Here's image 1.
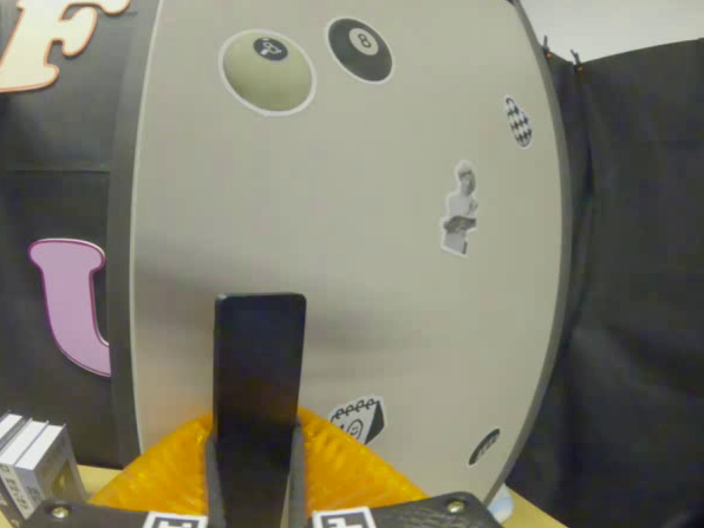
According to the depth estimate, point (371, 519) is 6.8 centimetres from the camera.
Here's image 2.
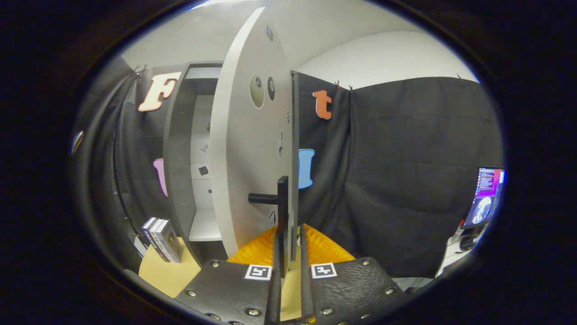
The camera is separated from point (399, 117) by 87.7 centimetres.
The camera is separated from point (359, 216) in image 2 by 117.7 centimetres.
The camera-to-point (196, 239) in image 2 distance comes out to 35.7 centimetres.
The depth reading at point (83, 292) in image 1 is 53.5 centimetres.
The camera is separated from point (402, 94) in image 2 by 80.0 centimetres.
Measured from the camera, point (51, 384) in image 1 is 50.8 centimetres away.
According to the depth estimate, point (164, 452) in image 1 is 9.5 centimetres from the camera.
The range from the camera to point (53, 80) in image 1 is 48.9 centimetres.
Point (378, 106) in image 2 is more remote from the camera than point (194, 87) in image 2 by 61.7 centimetres.
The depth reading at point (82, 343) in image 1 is 53.4 centimetres.
